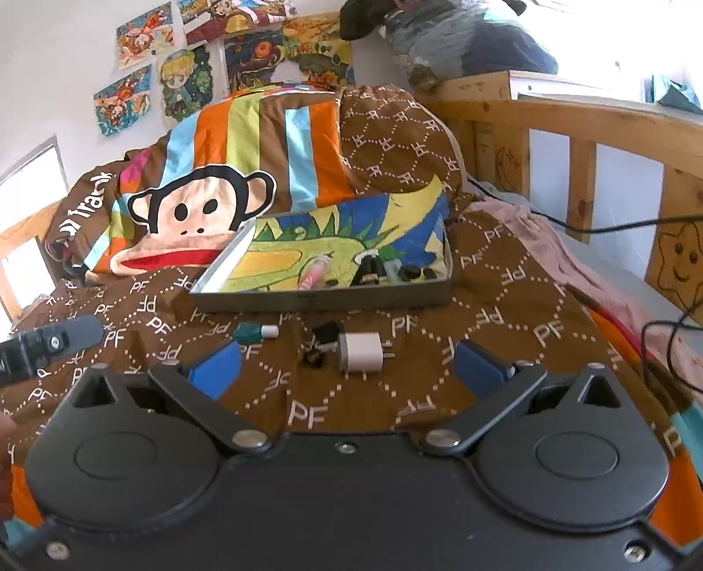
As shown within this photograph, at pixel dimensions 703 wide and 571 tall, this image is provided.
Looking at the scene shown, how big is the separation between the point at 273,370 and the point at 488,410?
13.43 inches

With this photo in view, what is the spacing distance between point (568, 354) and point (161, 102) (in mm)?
2514

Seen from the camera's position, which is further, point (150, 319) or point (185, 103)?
point (185, 103)

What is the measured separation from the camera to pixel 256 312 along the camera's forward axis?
485 mm

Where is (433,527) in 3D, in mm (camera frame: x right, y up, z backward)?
(12, -36, -39)

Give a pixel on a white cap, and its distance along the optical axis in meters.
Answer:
(271, 331), 0.433 meters

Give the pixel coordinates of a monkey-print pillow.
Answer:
(197, 210)

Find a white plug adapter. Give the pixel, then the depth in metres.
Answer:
(360,352), 0.348 metres

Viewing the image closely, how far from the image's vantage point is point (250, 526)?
0.04 m

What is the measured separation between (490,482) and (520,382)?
0.04 metres

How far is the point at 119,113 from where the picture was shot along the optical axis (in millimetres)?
1755

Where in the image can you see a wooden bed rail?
(584, 127)

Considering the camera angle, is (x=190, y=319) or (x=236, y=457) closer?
(x=236, y=457)

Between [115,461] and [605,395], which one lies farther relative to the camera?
[605,395]

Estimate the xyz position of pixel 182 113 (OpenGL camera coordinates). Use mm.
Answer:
(-1138, 1152, -1811)

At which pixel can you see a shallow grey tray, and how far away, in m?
(334, 300), 0.460 m

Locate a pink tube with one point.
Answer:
[317,271]

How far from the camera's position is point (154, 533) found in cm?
3.4

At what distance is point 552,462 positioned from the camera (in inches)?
1.86

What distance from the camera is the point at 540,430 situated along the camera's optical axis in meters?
0.06

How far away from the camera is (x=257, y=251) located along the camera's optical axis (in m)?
0.70

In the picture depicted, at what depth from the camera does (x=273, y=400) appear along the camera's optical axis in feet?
1.08

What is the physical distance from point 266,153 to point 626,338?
0.91 meters
